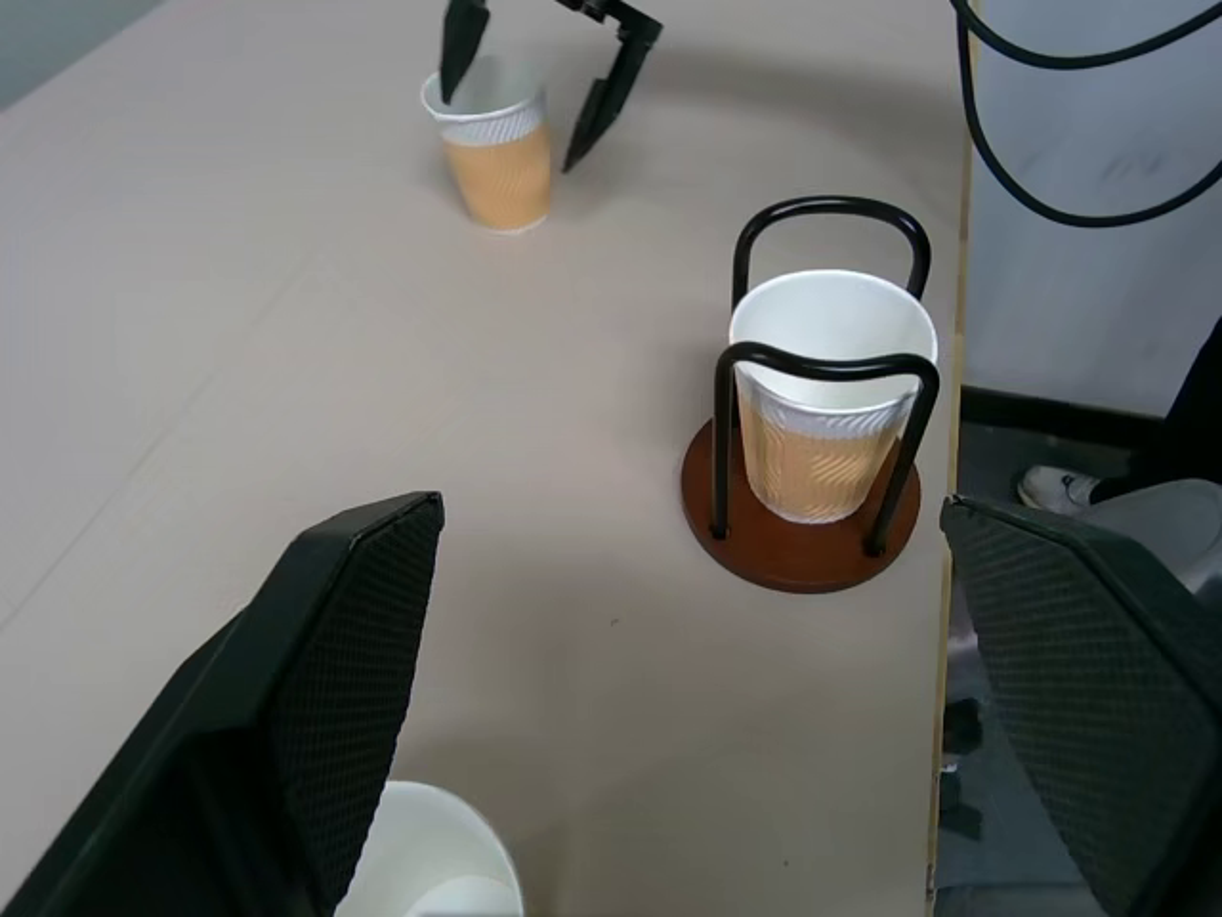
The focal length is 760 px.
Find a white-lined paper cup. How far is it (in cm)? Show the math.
Position in the image: (493, 119)
Edge pixels: (449, 165), (546, 124)
Span in the image = √((546 - 449)² + (165 - 124)²) = 105 px
Physical span ≈ 6.2 cm
Distance = focal length × physical span / span in the image = 760 × 6.2 / 105 = 44.9 cm
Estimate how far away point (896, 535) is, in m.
0.31
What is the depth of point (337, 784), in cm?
7.0
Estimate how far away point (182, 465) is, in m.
0.39
